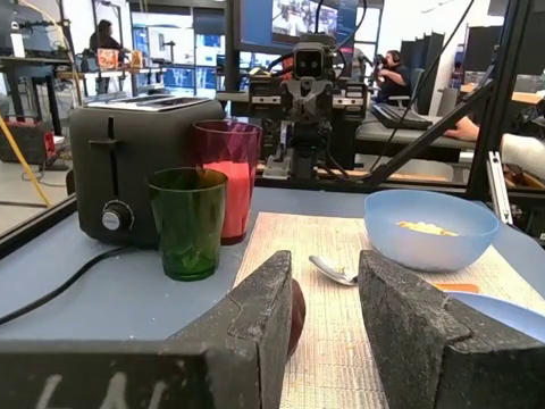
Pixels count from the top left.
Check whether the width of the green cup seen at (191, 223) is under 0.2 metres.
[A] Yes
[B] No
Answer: [A] Yes
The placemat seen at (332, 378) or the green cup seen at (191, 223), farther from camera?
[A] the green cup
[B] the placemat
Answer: [A] the green cup
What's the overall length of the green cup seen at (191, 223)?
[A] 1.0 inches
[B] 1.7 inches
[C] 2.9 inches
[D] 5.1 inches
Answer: [D] 5.1 inches
